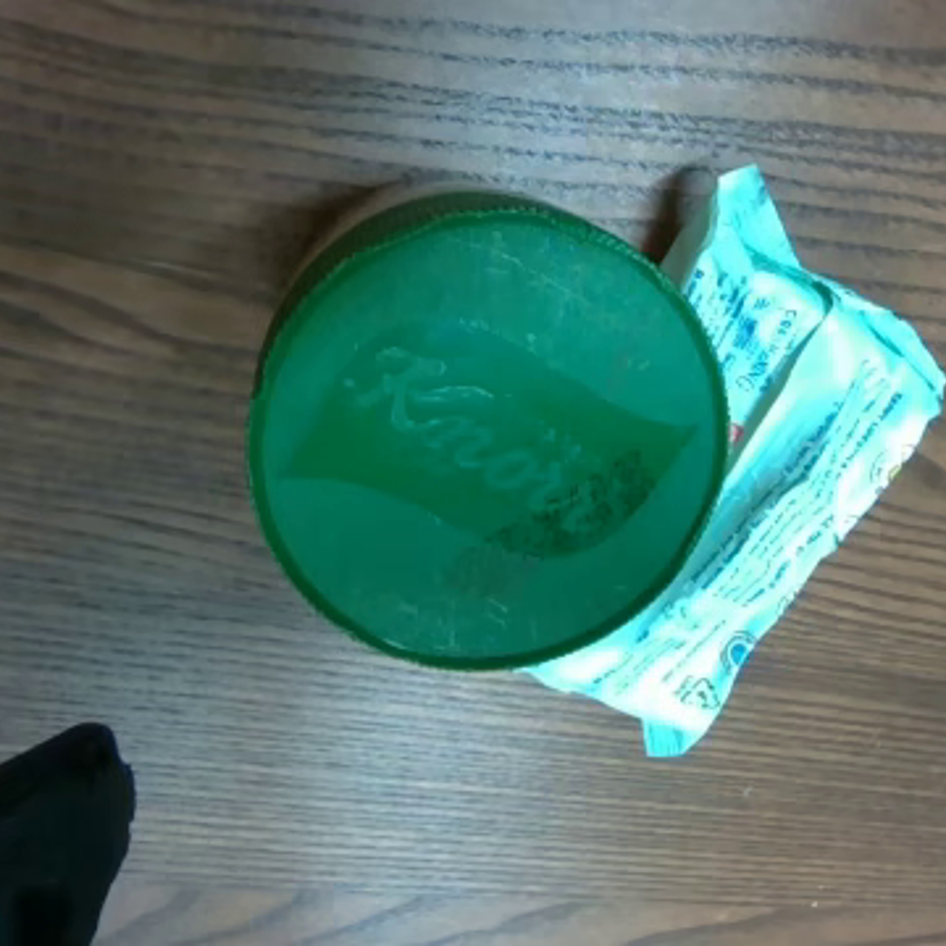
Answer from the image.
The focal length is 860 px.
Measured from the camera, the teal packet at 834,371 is 17.5 cm away.
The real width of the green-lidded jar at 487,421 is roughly 6.4 cm.
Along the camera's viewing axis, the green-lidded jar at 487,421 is 11.3 cm out.
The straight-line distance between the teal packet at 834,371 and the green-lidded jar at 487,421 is 9.2 cm.
